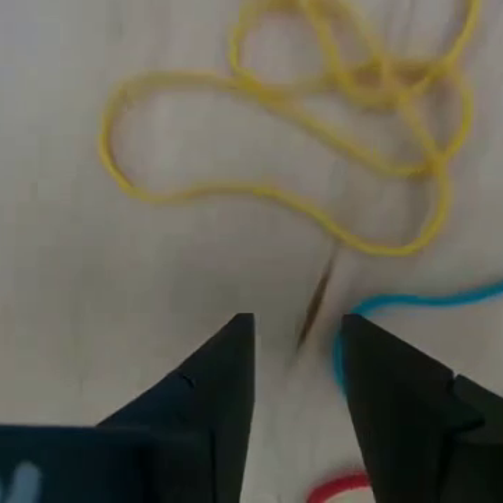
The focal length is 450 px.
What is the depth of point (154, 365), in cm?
11.3
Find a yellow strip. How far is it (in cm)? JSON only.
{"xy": [408, 77], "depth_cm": 10.2}
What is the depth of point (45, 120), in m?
0.104
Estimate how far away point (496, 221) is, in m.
0.107
